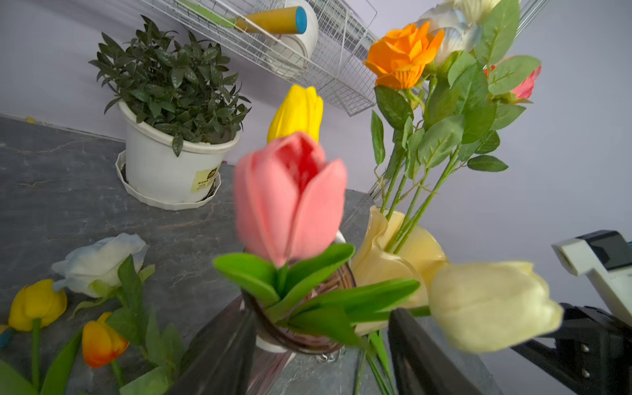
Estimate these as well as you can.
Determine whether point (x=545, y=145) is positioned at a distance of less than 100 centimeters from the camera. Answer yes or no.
Yes
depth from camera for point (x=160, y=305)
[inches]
Roughly 11.3 inches.
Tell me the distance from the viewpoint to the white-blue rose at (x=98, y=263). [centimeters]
23.0 centimeters or so.
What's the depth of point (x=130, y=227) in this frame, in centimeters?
Roughly 33.1 centimeters.
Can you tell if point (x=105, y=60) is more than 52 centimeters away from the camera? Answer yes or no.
No
